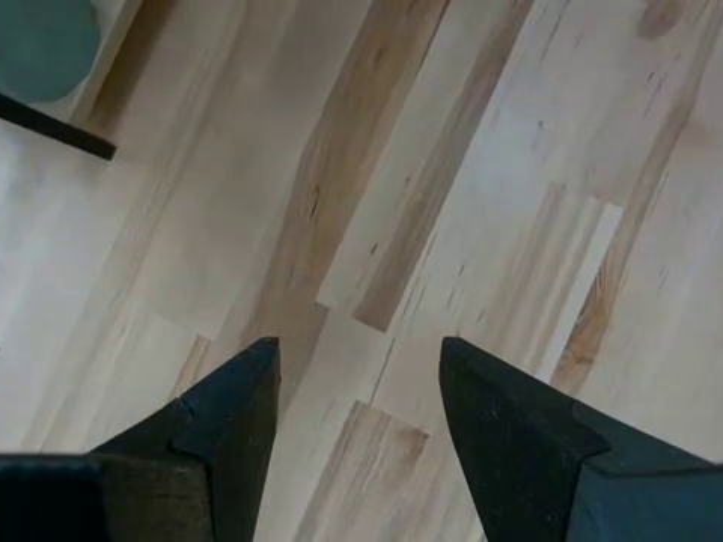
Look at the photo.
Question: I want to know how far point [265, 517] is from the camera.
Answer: 10.5 in.

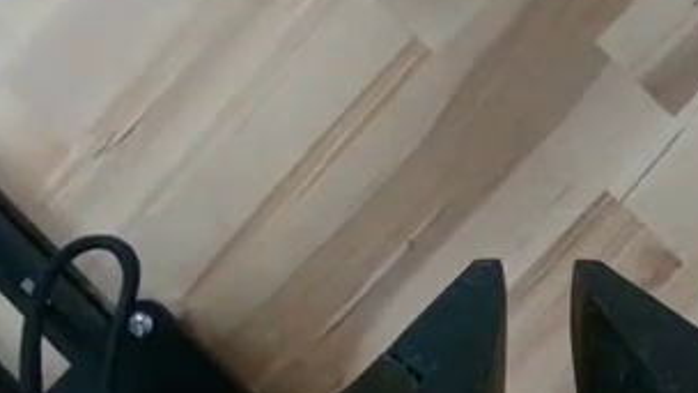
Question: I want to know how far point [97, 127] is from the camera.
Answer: 13.3 in.

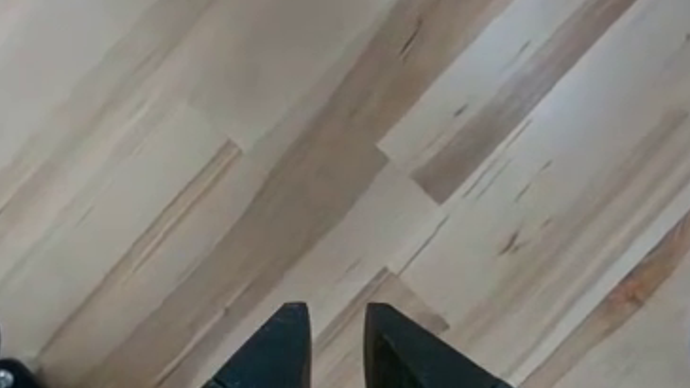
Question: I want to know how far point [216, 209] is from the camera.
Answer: 11.9 in.

